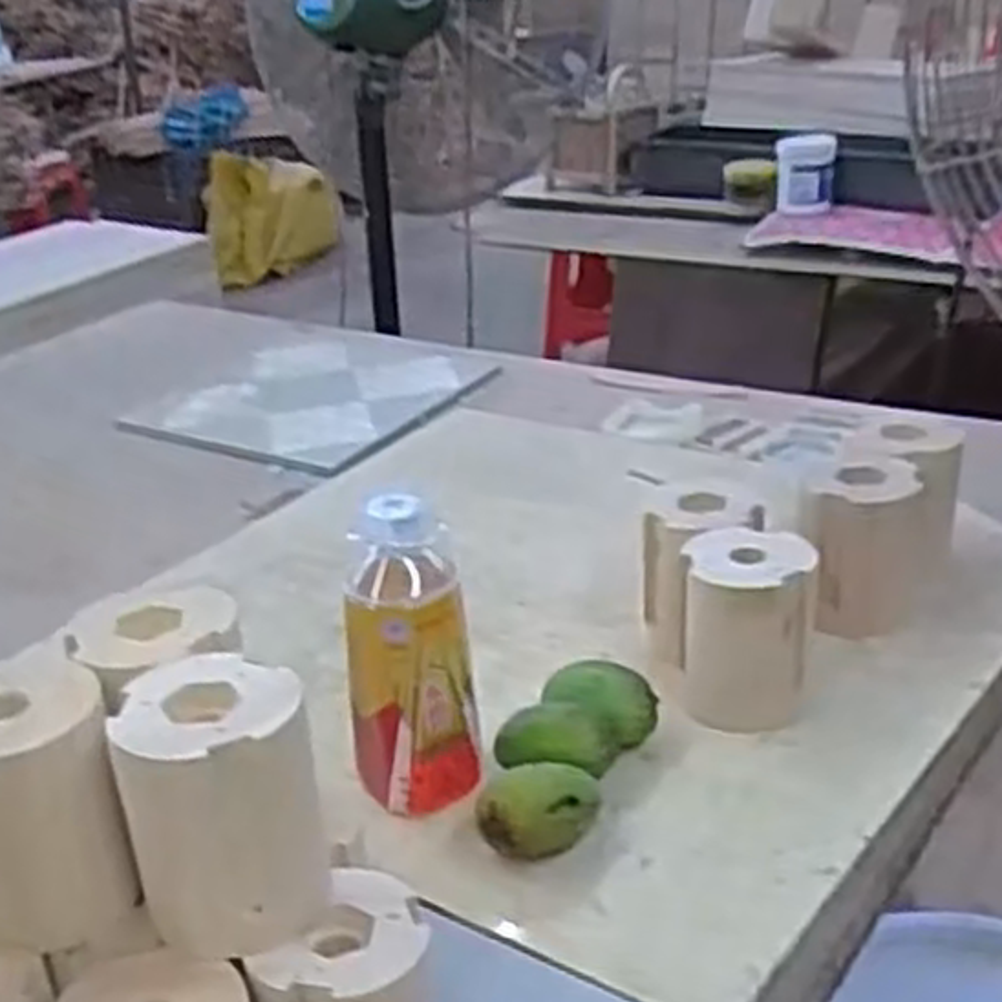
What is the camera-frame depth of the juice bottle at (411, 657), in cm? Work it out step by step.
Opposite edges: (391, 494), (424, 816)
True size across the line of sight ≈ 18.3 cm
Size in pixels = √((424 - 391)² + (816 - 494)²) = 324 px
Focal length ≈ 1310 px
Depth = focal length · true size / size in pixels = 1310 · 18.3 / 324 = 74.0 cm
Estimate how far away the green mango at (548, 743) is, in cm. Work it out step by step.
Opposite edges: (495, 737), (618, 751)
True size across the line of sight ≈ 7.3 cm
Size in pixels = √((618 - 495)² + (751 - 737)²) = 124 px
Depth = focal length · true size / size in pixels = 1310 · 7.3 / 124 = 77.1 cm
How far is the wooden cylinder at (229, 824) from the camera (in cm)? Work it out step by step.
Opposite edges: (192, 655), (245, 957)
True size across the line of sight ≈ 12.8 cm
Size in pixels = √((245 - 192)² + (957 - 655)²) = 307 px
Depth = focal length · true size / size in pixels = 1310 · 12.8 / 307 = 54.6 cm
